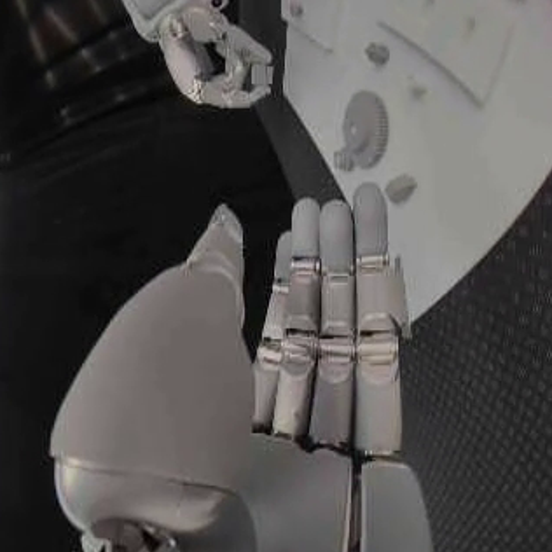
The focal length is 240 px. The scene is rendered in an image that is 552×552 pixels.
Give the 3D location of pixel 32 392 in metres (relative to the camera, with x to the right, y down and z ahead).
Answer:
(-0.777, 0.302, 0.465)

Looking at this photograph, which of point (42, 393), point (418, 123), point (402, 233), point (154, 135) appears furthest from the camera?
point (154, 135)

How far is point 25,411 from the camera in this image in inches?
16.93

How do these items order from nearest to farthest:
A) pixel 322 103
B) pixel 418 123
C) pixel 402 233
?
1. pixel 418 123
2. pixel 402 233
3. pixel 322 103

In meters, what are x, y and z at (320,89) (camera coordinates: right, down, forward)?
(0.067, -0.198, 0.289)

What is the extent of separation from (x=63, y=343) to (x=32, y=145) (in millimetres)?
1624

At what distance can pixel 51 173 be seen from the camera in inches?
38.82

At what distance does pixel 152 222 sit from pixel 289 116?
642mm

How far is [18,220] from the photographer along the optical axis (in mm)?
804

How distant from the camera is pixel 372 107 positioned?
198 millimetres

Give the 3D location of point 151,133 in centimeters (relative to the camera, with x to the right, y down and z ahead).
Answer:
(-66.2, -65.2, 112.3)

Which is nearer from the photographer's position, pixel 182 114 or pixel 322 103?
pixel 322 103

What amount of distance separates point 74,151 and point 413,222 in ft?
5.711

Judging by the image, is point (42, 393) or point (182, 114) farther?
point (182, 114)

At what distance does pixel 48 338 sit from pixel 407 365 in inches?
38.51

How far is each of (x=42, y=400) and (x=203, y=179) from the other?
906mm

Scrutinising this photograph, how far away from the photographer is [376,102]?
0.197 meters

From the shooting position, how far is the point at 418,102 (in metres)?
0.159

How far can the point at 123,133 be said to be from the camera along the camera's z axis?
44.70 inches

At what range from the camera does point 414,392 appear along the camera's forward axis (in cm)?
21.4

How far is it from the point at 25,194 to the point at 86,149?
47.5cm

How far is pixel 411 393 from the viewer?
8.57 inches

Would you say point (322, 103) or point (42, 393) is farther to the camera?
point (42, 393)
